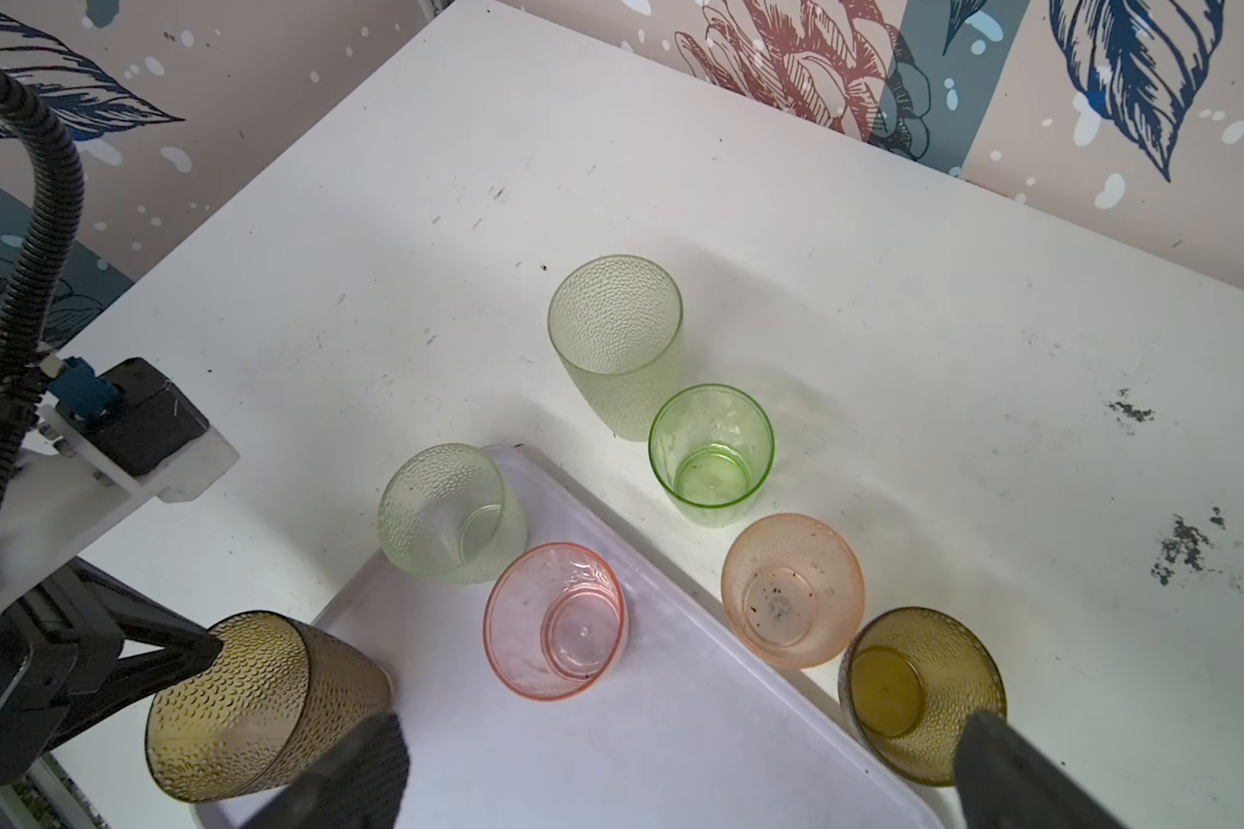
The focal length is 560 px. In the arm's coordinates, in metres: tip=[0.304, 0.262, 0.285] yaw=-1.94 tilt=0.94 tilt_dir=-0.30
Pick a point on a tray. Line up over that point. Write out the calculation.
Tray: at (680, 798)
Going straight down, the gripper lands at: (716, 727)
Gap right in the picture ≈ -0.021 m
Gap up in the picture ≈ -0.034 m
Picture right, in the arm's axes = (cos(yaw), sin(yaw)) = (cos(-1.94), sin(-1.94)) = (-0.361, -0.933)
Picture up, in the arm's axes = (-sin(yaw), cos(yaw)) = (0.933, -0.361)
Move = gap right * picture right + gap up * picture up = -0.021 * (-0.361, -0.933) + (-0.034) * (0.933, -0.361) = (-0.024, 0.032) m
Target = tip + move = (0.304, 0.262) + (-0.024, 0.032) = (0.280, 0.294) m
Distance to move = sqrt((-0.024)^2 + 0.032^2) = 0.040 m
Already lined up (within 0.02 m)? 0.040 >= 0.02, so no
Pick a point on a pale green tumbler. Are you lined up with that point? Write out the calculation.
Pale green tumbler: at (614, 320)
Going straight down, the gripper lands at: (716, 727)
Gap right in the picture ≈ -0.058 m
Gap up in the picture ≈ 0.223 m
Picture right, in the arm's axes = (cos(yaw), sin(yaw)) = (cos(-1.94), sin(-1.94)) = (-0.361, -0.933)
Picture up, in the arm's axes = (-sin(yaw), cos(yaw)) = (0.933, -0.361)
Move = gap right * picture right + gap up * picture up = -0.058 * (-0.361, -0.933) + 0.223 * (0.933, -0.361) = (0.229, -0.026) m
Target = tip + move = (0.304, 0.262) + (0.229, -0.026) = (0.533, 0.236) m
Distance to move = sqrt(0.229^2 + (-0.026)^2) = 0.230 m
Lined up (within 0.02 m)? 0.230 >= 0.02, so no
